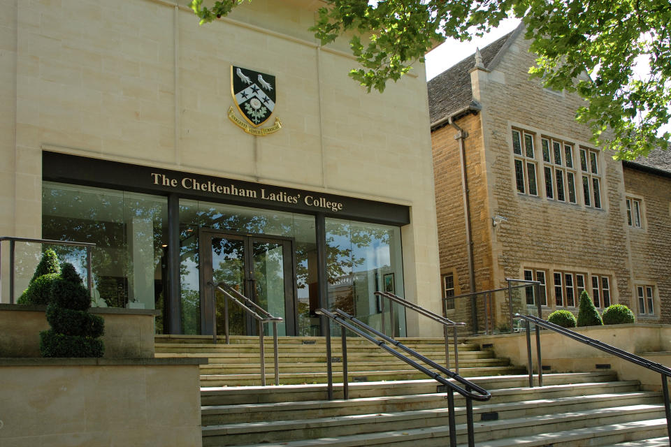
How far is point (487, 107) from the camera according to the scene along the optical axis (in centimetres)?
2130

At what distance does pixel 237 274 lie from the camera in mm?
14883

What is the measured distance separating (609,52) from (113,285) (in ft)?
31.4

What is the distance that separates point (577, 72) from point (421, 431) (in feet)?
22.6

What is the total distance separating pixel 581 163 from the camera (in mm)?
23391

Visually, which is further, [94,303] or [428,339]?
[428,339]

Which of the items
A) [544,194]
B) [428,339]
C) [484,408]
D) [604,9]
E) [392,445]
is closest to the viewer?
[392,445]

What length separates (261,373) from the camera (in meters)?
9.45

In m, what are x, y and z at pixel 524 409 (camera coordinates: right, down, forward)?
(2.44, 2.40, 9.35)

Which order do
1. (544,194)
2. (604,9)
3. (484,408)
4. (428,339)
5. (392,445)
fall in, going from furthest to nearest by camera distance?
(544,194)
(428,339)
(604,9)
(484,408)
(392,445)

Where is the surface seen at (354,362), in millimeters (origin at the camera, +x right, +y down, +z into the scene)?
(302, 2272, 11812)

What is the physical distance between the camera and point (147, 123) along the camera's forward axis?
13.6 metres

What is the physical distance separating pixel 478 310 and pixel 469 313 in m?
0.23

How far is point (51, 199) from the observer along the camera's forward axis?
12703 mm

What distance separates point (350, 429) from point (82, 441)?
2.82 metres

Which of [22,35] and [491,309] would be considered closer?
[22,35]

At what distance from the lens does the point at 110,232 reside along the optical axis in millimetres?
13211

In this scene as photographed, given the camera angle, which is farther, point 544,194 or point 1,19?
point 544,194

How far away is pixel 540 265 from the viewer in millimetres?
21312

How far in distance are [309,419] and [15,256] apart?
14.0ft

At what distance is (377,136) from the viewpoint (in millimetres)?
17062

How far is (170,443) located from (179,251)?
7.71 metres

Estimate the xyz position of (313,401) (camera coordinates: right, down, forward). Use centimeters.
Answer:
(-25, 206, 838)
